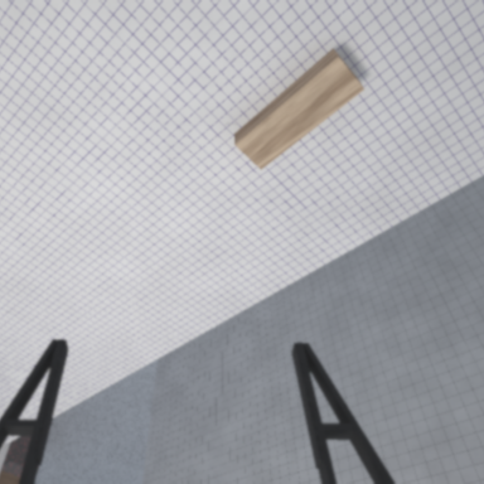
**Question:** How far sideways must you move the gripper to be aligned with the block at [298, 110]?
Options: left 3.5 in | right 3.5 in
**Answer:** right 3.5 in

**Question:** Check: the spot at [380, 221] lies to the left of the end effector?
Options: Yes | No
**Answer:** No

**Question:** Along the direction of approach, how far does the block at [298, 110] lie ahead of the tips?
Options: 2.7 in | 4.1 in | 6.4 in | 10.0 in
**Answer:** 10.0 in

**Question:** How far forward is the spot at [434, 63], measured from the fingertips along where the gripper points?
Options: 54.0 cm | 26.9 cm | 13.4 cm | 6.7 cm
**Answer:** 26.9 cm

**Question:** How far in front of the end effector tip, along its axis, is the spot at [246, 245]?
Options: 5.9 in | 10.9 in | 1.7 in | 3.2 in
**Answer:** 10.9 in

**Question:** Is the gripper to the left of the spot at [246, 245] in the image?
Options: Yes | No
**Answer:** Yes

